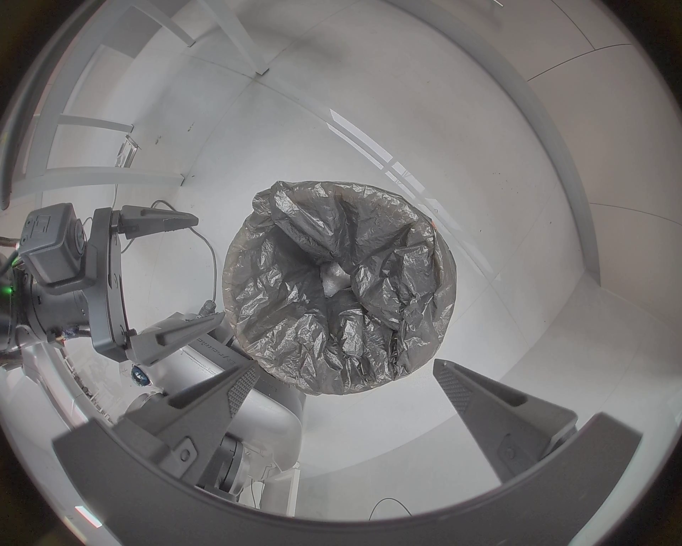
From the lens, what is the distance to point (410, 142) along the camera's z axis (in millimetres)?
319

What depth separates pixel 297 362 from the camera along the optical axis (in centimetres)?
19.4

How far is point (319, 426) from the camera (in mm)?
558

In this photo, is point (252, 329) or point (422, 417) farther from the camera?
point (422, 417)

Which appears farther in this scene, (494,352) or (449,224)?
(494,352)

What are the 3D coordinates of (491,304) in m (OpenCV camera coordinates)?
(0.430, 0.091, 0.428)

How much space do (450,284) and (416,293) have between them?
34mm

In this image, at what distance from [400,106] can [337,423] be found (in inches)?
37.19

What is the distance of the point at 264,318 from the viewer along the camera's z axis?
18.9 cm

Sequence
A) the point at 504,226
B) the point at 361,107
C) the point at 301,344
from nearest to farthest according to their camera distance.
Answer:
the point at 301,344
the point at 361,107
the point at 504,226

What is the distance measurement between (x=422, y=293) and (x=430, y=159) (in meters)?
0.33

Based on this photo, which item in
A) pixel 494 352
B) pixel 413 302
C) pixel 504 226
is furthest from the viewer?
pixel 494 352

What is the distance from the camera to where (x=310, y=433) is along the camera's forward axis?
0.58 metres

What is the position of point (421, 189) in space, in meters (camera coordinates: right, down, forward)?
(0.172, -0.176, 0.350)

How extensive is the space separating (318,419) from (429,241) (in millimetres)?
698

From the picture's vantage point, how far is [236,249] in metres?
0.15

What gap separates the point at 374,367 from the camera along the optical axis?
19.9cm

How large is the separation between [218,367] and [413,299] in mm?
301

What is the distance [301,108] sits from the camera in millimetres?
300

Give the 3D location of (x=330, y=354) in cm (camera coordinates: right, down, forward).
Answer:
(-1.2, 9.6, 20.4)

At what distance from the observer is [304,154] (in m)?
0.33

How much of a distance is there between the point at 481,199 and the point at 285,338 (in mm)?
488

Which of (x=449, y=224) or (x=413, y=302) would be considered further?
(x=449, y=224)
